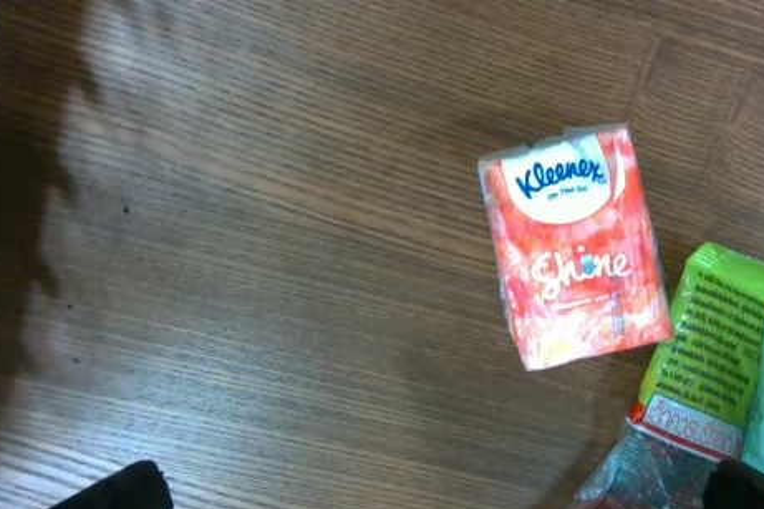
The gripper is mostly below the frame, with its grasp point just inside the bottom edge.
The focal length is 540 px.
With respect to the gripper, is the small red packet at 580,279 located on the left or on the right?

From what I can see, right.

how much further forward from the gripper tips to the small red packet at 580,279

9.3 centimeters in the pointing direction.

